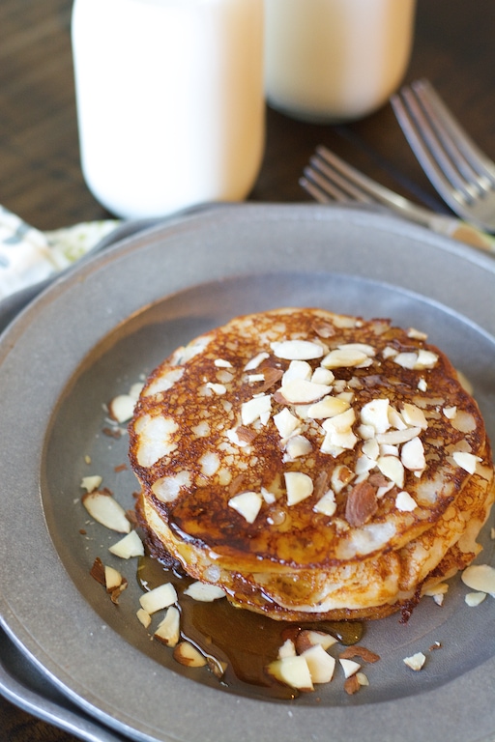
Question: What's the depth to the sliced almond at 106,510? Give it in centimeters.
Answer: approximately 40.0 cm

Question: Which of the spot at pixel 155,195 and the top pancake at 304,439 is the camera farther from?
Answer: the spot at pixel 155,195

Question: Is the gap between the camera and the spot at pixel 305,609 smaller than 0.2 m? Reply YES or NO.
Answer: NO

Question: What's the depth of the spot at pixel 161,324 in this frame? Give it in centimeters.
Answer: approximately 46.0 cm

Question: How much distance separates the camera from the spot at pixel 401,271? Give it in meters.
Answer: approximately 0.469 m

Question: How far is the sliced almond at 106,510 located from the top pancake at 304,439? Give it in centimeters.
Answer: approximately 7.1 cm

